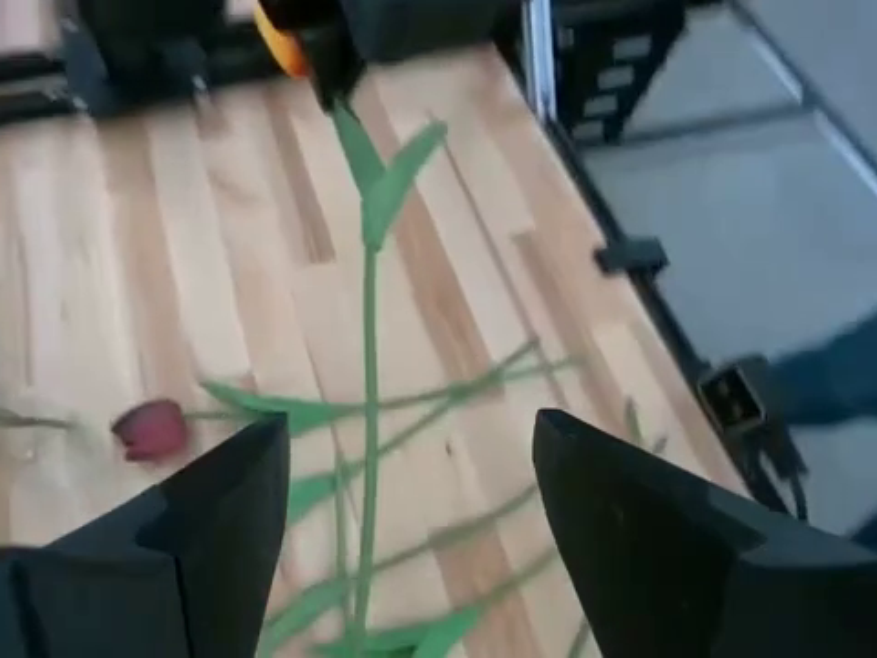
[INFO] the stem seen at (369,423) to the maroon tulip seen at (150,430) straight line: 15.0 cm
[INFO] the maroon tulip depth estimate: 38.9 cm
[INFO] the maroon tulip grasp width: 4.3 cm
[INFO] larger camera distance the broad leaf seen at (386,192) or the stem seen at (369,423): the stem
